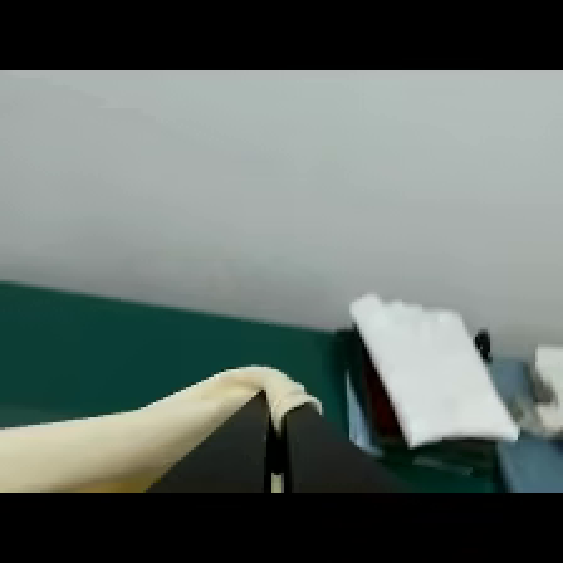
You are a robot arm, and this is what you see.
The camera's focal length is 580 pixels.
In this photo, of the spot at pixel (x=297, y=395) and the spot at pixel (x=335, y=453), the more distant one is the spot at pixel (x=297, y=395).
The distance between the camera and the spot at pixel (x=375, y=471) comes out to 11.3 centimeters.
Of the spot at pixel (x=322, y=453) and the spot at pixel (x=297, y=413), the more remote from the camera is the spot at pixel (x=297, y=413).
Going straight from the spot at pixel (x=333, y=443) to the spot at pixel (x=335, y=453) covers 0.5 centimeters.
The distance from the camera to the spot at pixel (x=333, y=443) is 12.5 centimeters.
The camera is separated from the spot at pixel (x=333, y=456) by 11.9 centimeters.
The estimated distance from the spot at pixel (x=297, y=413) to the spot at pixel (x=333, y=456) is 2.6 centimeters.
